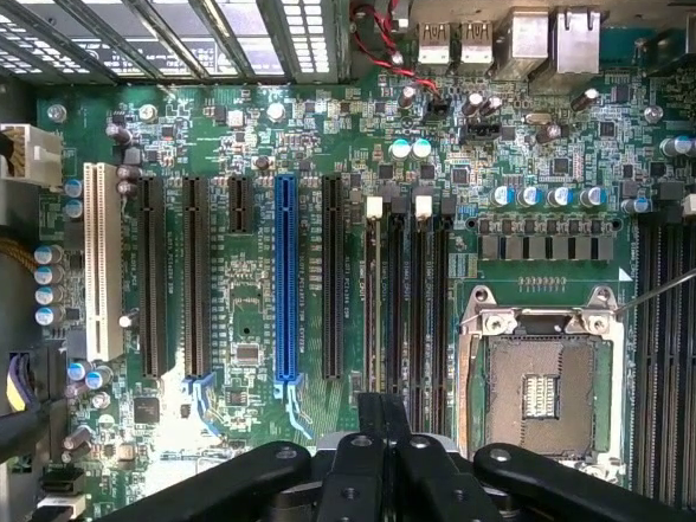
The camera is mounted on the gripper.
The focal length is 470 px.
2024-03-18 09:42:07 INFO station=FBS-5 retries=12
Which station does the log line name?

FBS-5

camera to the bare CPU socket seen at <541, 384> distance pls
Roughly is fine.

21 cm

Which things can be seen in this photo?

A circuit board with expansion slots, memory slots, a CPU socket, capacitors, metal ports, some wires and a black gripper.

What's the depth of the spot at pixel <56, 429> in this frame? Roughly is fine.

21 cm

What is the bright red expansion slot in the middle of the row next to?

There is no bright red slot; the coloured slot there is blue, and it sits between black ones.

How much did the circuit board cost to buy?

The photo can't tell us what the board cost.

